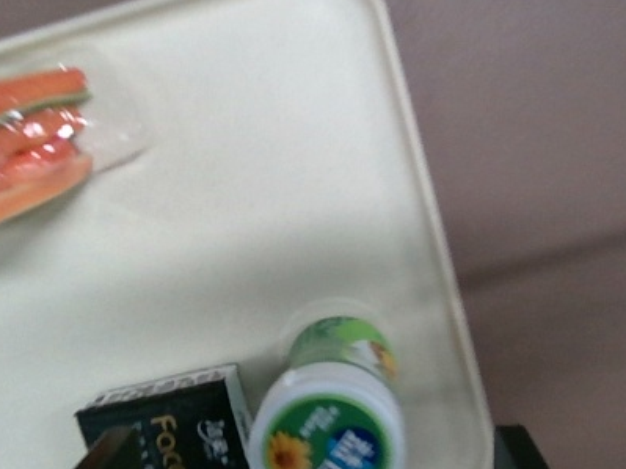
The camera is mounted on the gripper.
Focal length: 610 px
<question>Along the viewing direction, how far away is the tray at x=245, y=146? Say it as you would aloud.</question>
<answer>two hundred eighty-two millimetres</answer>
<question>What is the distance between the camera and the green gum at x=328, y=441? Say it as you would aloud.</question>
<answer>two hundred thirteen millimetres</answer>
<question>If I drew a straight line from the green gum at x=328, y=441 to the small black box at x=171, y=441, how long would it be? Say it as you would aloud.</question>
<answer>ninety-eight millimetres</answer>
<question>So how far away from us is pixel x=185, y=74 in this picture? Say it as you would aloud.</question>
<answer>two hundred eighty millimetres</answer>
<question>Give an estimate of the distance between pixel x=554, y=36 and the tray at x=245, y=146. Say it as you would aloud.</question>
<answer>one hundred forty-eight millimetres</answer>
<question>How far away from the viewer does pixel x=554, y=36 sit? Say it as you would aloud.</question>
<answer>two hundred sixty-one millimetres</answer>
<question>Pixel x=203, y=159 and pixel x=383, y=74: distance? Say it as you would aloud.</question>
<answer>ninety-two millimetres</answer>
